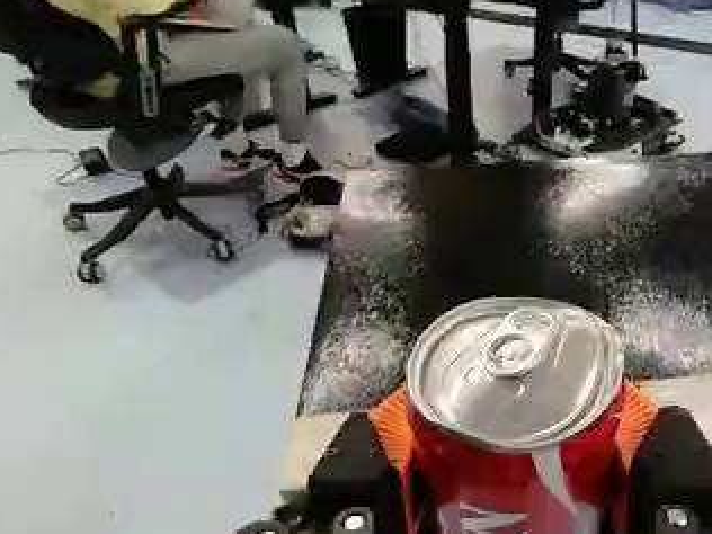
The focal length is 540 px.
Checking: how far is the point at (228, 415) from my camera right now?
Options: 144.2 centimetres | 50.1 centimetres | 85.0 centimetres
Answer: 144.2 centimetres
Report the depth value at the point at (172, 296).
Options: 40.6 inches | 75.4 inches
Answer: 75.4 inches
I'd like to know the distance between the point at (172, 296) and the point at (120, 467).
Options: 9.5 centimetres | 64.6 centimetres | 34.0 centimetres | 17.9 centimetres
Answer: 64.6 centimetres
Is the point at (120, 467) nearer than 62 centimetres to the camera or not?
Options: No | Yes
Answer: No
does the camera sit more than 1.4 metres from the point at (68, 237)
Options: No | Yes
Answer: Yes
